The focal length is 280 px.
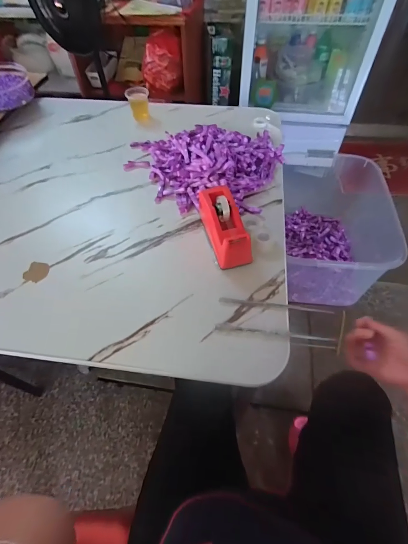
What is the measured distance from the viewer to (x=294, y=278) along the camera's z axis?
916 mm

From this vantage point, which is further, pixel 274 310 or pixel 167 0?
pixel 167 0

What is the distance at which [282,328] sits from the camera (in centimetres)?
44.5

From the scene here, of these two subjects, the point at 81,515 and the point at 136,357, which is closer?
the point at 136,357

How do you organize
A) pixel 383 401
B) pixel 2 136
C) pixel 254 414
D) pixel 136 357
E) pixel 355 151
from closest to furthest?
1. pixel 136 357
2. pixel 383 401
3. pixel 2 136
4. pixel 254 414
5. pixel 355 151

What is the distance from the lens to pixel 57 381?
1126 millimetres

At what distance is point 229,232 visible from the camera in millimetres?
482

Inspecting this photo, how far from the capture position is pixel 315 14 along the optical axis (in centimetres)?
132.2

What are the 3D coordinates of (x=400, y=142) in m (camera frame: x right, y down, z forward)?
(1.373, -0.908, 1.988)

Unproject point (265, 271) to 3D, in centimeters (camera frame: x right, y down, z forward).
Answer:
(11.0, 0.0, 50.9)

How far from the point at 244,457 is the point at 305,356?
0.43 meters

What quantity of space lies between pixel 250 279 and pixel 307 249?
0.55m

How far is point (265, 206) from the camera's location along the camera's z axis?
0.61m

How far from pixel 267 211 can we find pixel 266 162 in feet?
0.53

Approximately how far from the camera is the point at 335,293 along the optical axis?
34.61 inches

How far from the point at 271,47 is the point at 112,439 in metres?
2.25

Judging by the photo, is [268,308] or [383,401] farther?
[383,401]

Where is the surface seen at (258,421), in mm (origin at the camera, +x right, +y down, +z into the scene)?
(196, 540, 1024)

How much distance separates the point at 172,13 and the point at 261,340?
5.338 feet

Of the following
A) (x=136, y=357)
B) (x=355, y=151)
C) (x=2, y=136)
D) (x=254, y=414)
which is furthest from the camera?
(x=355, y=151)

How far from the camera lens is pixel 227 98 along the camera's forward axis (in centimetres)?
180.4

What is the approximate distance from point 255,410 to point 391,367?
0.74m

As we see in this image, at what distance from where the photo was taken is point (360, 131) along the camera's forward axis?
6.740 feet
